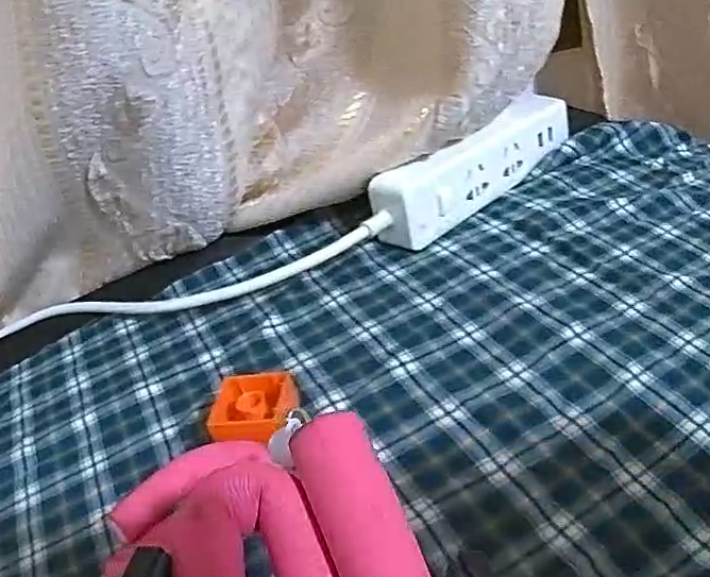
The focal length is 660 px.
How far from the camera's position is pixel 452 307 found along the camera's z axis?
1.107 feet

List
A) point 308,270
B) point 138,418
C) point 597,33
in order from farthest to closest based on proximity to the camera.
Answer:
1. point 597,33
2. point 308,270
3. point 138,418

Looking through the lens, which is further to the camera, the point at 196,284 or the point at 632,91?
the point at 632,91

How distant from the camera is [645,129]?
45.9 cm

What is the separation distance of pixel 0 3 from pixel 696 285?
405 millimetres

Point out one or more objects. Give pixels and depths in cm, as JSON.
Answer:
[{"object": "orange brick", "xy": [252, 406], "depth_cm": 27.8}, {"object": "plaid tablecloth", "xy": [571, 362], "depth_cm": 28.1}]

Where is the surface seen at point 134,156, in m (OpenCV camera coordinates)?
(-0.125, -0.079, 0.358)

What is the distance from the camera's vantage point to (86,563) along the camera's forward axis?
0.236 metres

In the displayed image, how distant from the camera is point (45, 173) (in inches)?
13.40

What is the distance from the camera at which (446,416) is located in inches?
10.65

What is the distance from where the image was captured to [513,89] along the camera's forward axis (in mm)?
401

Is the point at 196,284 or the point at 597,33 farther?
the point at 597,33

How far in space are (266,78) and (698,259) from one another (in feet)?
0.921

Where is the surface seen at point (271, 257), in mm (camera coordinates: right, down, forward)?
(-54, -21, 427)

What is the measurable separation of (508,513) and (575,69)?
0.451 metres

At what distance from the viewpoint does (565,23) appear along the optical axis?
0.526 metres

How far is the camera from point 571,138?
1.506 ft

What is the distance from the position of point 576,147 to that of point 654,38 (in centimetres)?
18.7
